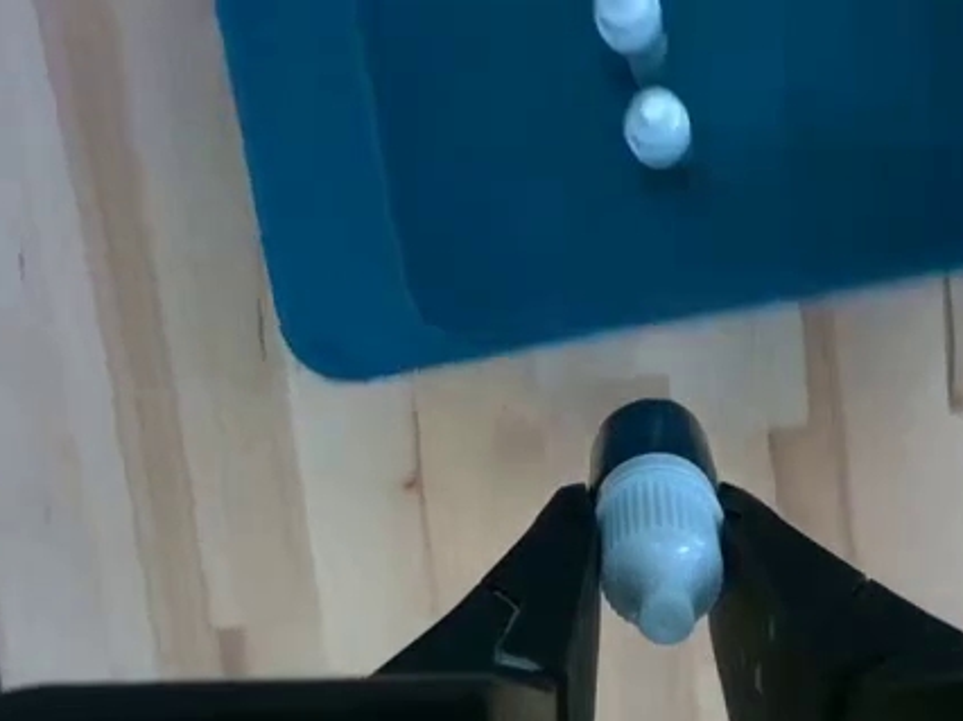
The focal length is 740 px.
How wide is the white cap at x=656, y=116, so I know how far to open the claw?
0.7 in.

For the log: distance between the white cap at x=656, y=116 and the small bottle at x=627, y=41?
a) 0.5 in
b) 1.0 in
b)

